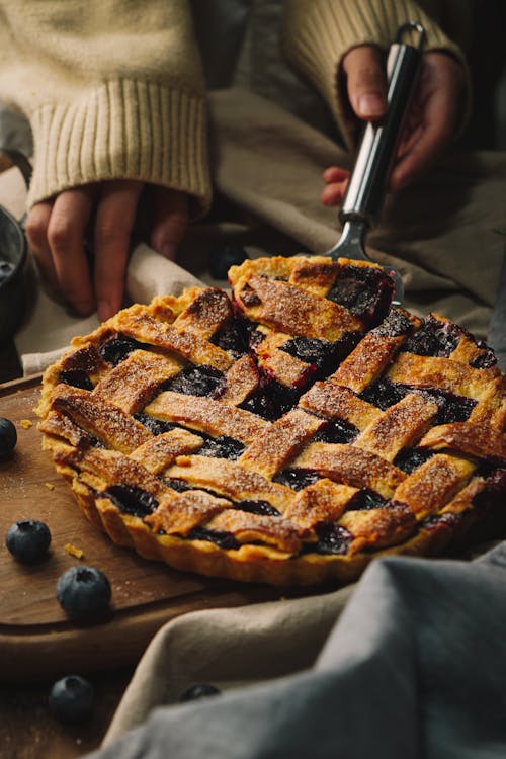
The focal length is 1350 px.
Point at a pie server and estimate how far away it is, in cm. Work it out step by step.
Position in the image: (378, 157)
Edges: (354, 258), (411, 21)
Span in pixels = sqrt((411 - 354)^2 + (258 - 21)^2) = 244 px
True span ≈ 15.5 cm
Depth = focal length * true span / span in pixels = 1350 * 15.5 / 244 = 85.8 cm
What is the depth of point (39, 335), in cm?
86.1
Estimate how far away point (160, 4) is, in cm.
95.3
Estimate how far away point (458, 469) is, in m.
0.68
